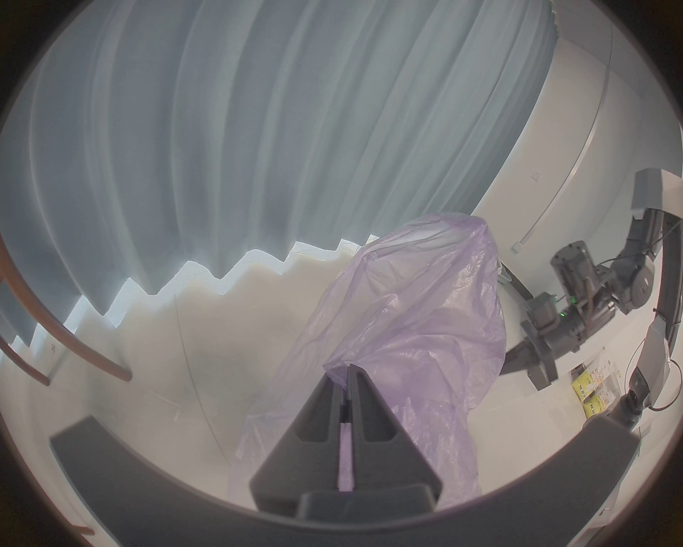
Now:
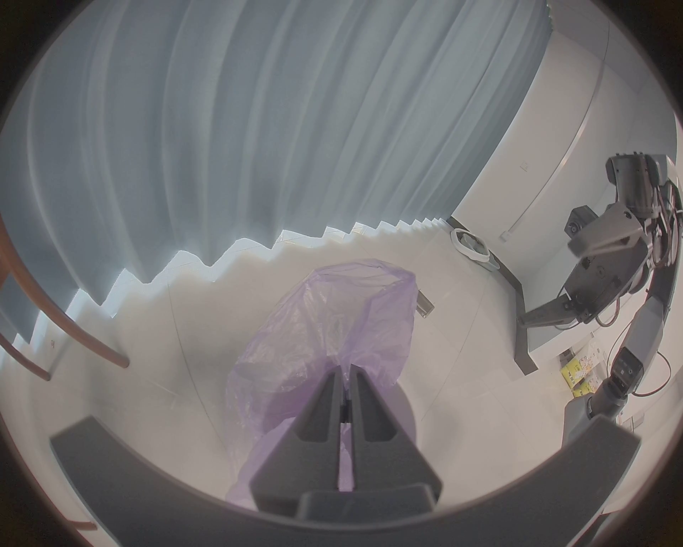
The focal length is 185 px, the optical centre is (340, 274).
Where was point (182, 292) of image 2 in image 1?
[189, 304]
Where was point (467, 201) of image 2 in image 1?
[480, 211]
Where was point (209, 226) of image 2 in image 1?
[220, 236]
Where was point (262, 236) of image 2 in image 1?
[275, 248]
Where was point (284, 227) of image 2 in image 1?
[297, 239]
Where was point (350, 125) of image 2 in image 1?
[368, 134]
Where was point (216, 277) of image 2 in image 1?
[226, 290]
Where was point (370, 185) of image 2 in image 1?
[386, 196]
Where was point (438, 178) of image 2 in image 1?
[451, 189]
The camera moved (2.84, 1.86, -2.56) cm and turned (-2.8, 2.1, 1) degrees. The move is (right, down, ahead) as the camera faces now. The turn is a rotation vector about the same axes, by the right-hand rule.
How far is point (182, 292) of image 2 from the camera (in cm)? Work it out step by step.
In image 1: (189, 304)
Lens distortion: too large to triangulate
Estimated depth: about 44.3 cm
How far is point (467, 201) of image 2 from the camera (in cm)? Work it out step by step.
In image 1: (480, 211)
Lens distortion: too large to triangulate
Estimated depth: about 161.5 cm
